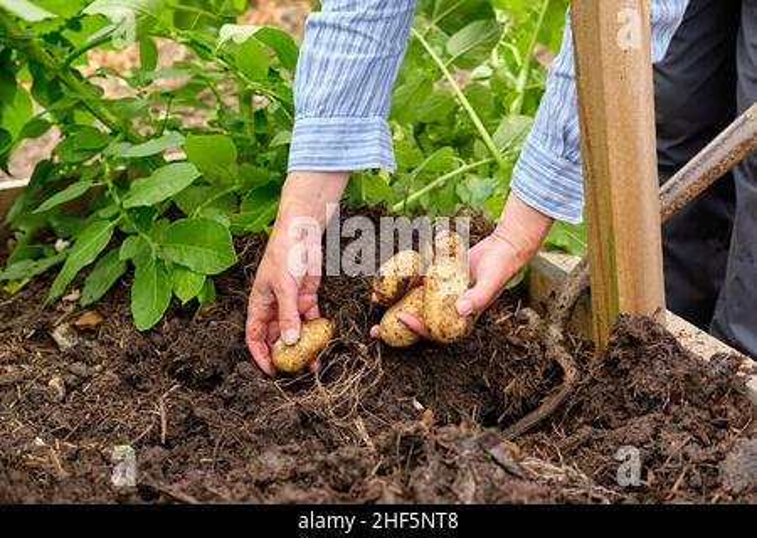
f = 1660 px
The span of the striped shirt cuff @ x=340, y=145 along its longest direction is 0.10m.
From the lens, the potato held in hand @ x=446, y=290 is about 1.59m away.
Side to side, the width of the potato held in hand @ x=446, y=290 is about 0.04m.
End to end, the potato held in hand @ x=446, y=290 spans about 0.10m.
